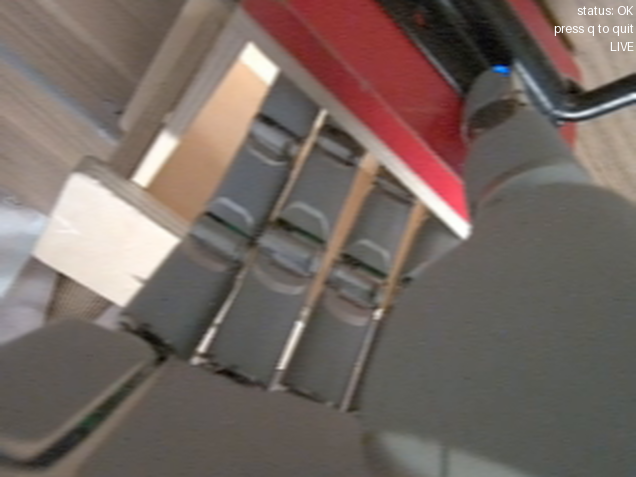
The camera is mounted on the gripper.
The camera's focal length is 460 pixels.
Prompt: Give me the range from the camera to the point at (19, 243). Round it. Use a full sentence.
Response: From the viewpoint of this photo, the point at (19, 243) is 22 inches away.

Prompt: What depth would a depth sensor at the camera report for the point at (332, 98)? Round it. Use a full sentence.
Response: The camera is separated from the point at (332, 98) by 5 inches.

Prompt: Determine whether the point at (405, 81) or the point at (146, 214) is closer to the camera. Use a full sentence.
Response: When the point at (405, 81) and the point at (146, 214) are compared by distance to the camera, the closer is the point at (405, 81).

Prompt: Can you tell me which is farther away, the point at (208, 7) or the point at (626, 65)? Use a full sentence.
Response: Of the point at (208, 7) and the point at (626, 65), the more remote from the camera is the point at (208, 7).

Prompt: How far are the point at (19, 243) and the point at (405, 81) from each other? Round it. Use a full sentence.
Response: The segment joining the point at (19, 243) and the point at (405, 81) has a length of 22 inches.

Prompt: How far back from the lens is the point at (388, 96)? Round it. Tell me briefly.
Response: The depth of the point at (388, 96) is 5 inches.

